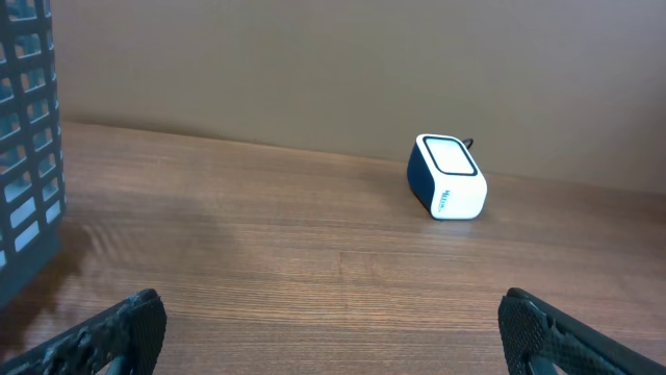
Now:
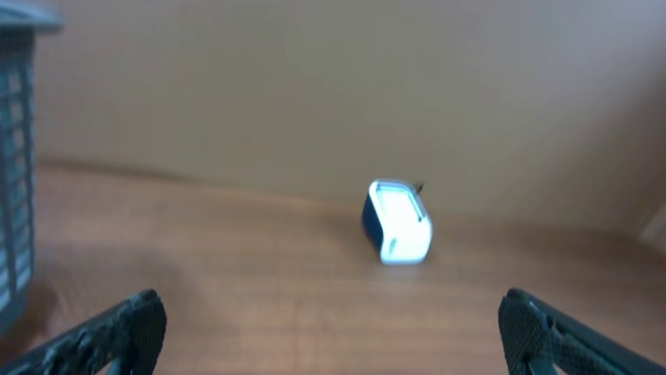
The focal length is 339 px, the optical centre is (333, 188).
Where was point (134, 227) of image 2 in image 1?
[167, 178]
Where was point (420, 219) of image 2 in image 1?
[475, 172]
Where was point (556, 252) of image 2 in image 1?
[629, 214]
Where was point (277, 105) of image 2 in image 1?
[313, 51]
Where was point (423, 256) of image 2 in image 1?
[477, 211]
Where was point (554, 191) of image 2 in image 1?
[625, 147]
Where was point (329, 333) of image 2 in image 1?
[378, 286]
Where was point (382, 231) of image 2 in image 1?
[433, 183]
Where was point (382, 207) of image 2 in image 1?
[432, 159]
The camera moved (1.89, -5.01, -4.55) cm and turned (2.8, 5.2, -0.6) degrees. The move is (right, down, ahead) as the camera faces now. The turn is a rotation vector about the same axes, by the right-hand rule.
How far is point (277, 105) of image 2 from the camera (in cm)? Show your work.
Match in image 1: (313, 51)
Lens distortion: small
With the camera's turn undone = (313, 51) rotated by (-2.8, -5.2, 0.6) degrees = (284, 68)
Shift in y = 68 - 105 = -37 px
Pixels from centre = 68 - 188 = -120 px
Depth = (focal length × move down - pixels from centre × move ahead) / shift = (339 × (-5.01) - (-120) × (-4.55)) / (-37) = (-1698.39 - 546) / (-37) = -2244.39 / (-37) = 60.7 cm
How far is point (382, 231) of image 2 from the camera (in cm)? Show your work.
Match in image 1: (433, 183)
Lens distortion: small
With the camera's turn undone = (433, 183) rotated by (-2.8, -5.2, 0.6) degrees = (400, 200)
Shift in y = 200 - 231 = -31 px
Pixels from centre = 200 - 188 = 12 px
Depth = (focal length × move down - pixels from centre × move ahead) / shift = (339 × (-5.01) - 12 × (-4.55)) / (-31) = (-1698.39 - (-54.6)) / (-31) = -1643.79 / (-31) = 53.0 cm
